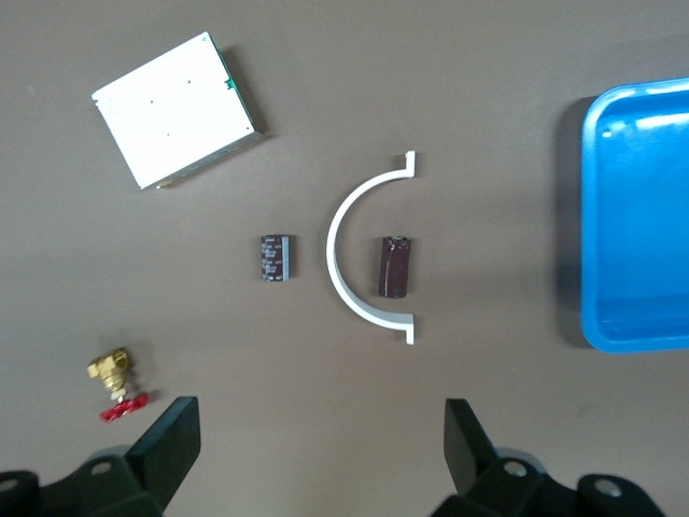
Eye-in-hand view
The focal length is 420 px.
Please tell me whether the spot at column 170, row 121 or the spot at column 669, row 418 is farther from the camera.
the spot at column 669, row 418
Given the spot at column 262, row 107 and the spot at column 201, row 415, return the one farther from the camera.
the spot at column 201, row 415
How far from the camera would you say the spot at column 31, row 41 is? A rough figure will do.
0.42 m
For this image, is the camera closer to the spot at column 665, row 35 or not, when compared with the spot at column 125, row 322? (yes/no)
yes
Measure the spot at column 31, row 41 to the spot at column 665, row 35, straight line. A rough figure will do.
0.63 m
